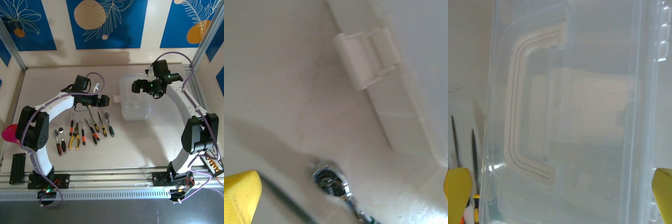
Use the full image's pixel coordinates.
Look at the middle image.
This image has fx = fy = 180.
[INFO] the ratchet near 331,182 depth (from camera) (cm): 17.3
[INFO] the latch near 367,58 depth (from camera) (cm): 16.5
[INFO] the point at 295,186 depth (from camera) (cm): 17.5
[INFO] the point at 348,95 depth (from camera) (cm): 21.1
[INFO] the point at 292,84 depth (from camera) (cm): 18.3
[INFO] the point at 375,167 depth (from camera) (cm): 21.9
